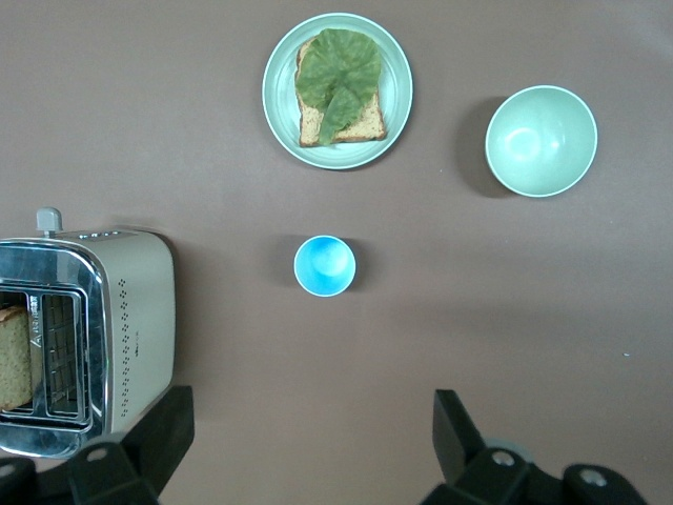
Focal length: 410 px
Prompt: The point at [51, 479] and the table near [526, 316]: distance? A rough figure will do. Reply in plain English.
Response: Estimated: 0.59 m.

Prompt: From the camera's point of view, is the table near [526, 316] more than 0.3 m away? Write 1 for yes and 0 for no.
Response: 1

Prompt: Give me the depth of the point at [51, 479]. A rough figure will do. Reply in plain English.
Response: Looks like 0.10 m.

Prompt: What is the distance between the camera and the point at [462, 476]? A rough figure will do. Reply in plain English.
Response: Around 0.10 m.

